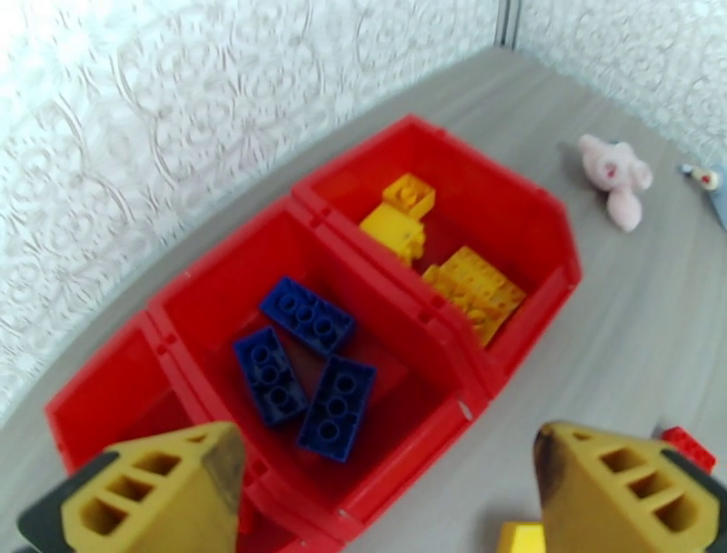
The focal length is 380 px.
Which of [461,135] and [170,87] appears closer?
[170,87]

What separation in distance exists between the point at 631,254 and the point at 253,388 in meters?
0.338

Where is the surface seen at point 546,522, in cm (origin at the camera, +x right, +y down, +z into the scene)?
(4.5, 6.9, 7.6)

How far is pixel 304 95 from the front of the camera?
372 millimetres

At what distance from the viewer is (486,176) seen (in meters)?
0.260

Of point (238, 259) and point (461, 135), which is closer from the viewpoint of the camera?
point (238, 259)

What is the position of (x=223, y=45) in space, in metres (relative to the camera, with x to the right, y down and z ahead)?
(-0.138, -0.191, 0.266)

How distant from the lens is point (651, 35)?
35.9 centimetres

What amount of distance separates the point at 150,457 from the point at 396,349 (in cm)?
19.1

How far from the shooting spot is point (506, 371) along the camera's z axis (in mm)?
218

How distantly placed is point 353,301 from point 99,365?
178mm

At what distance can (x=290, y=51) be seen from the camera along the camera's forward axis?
32.3cm

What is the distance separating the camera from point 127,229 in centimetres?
30.3

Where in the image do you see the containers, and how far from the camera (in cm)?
[490, 196], 27.0 cm

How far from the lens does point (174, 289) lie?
0.206m

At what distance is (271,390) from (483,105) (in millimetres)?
390

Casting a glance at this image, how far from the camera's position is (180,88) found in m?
0.264
